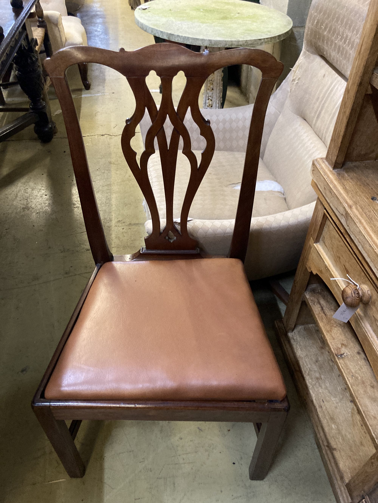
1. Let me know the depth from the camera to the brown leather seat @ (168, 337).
About 39.0 in.
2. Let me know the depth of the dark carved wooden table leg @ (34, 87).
About 88.6 in.
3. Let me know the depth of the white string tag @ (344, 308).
About 36.4 in.
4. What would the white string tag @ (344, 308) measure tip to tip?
It's 3.8 in long.
